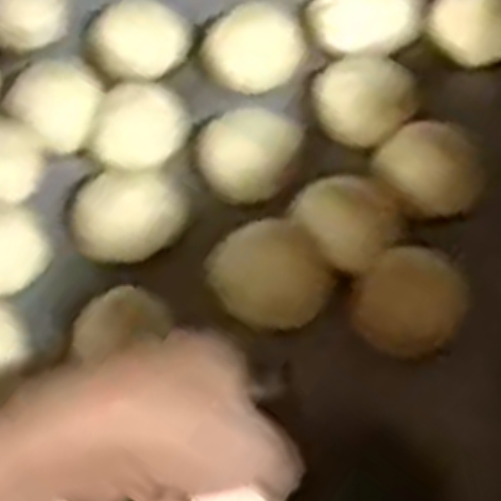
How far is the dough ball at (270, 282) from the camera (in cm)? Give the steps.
Opposite edges: (205, 273), (334, 274)
Real size ≈ 6.2 cm
Size in the image = √((334 − 205)² + (274 − 273)²) = 129 px
Focal length ≈ 1390 px
Depth = focal length × real size / size in the image = 1390 × 6.2 / 129 = 66.8 cm
